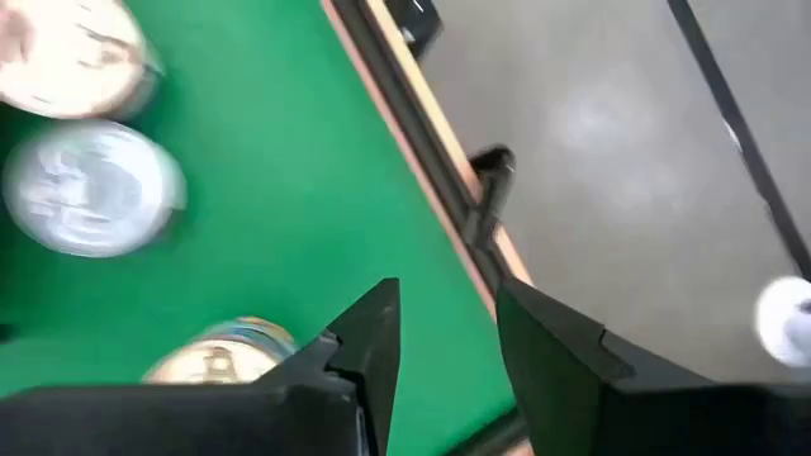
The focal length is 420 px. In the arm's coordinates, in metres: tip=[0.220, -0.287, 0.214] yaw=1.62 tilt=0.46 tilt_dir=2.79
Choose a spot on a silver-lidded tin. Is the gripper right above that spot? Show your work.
Silver-lidded tin: at (94, 191)
Going straight down, the gripper lands at: (365, 270)
Error right in the picture ≈ -0.174 m
Error up in the picture ≈ 0.052 m
Picture right, in the arm's axes = (cos(yaw), sin(yaw)) = (cos(1.62), sin(1.62)) = (-0.049, 0.999)
Picture up, in the arm's axes = (-sin(yaw), cos(yaw)) = (-0.999, -0.049)
Move = error right * picture right + error up * picture up = -0.174 * (-0.049, 0.999) + 0.052 * (-0.999, -0.049) = (-0.043, -0.176) m
Target = tip + move = (0.220, -0.287) + (-0.043, -0.176) = (0.177, -0.463) m
Distance to move = sqrt((-0.043)^2 + (-0.176)^2) = 0.181 m
Lined up (within 0.02 m)? 0.181 >= 0.02, so no
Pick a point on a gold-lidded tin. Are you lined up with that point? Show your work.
Gold-lidded tin: at (80, 67)
Going straight down, the gripper lands at: (365, 270)
Error right in the picture ≈ -0.177 m
Error up in the picture ≈ 0.124 m
Picture right, in the arm's axes = (cos(yaw), sin(yaw)) = (cos(1.62), sin(1.62)) = (-0.049, 0.999)
Picture up, in the arm's axes = (-sin(yaw), cos(yaw)) = (-0.999, -0.049)
Move = error right * picture right + error up * picture up = -0.177 * (-0.049, 0.999) + 0.124 * (-0.999, -0.049) = (-0.115, -0.183) m
Target = tip + move = (0.220, -0.287) + (-0.115, -0.183) = (0.105, -0.470) m
Distance to move = sqrt((-0.115)^2 + (-0.183)^2) = 0.216 m
Lined up (within 0.02 m)? 0.216 >= 0.02, so no
